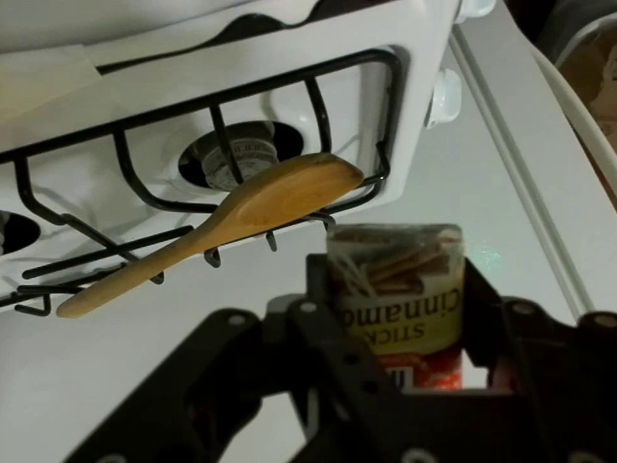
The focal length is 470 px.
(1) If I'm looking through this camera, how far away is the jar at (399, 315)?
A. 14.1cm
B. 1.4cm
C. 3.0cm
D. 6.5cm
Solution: A
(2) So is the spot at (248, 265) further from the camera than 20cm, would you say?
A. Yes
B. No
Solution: A
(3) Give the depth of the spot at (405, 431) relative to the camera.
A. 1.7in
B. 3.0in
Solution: B
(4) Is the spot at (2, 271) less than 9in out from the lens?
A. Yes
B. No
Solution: B
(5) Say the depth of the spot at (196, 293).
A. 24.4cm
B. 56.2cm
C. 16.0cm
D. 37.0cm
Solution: B
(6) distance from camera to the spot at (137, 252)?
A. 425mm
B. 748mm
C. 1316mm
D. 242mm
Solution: A
